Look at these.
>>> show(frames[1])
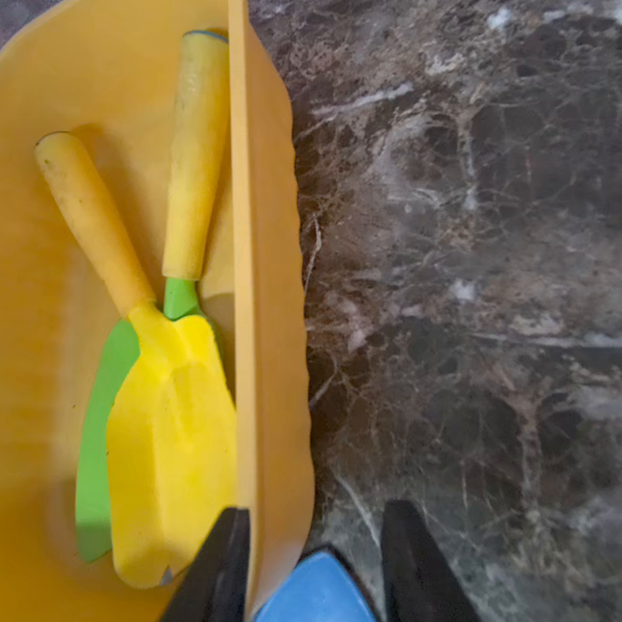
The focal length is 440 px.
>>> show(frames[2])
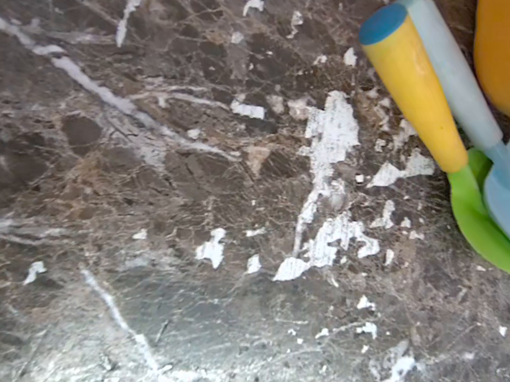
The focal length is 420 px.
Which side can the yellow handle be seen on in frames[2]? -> Right.
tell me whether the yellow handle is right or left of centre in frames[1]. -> Left.
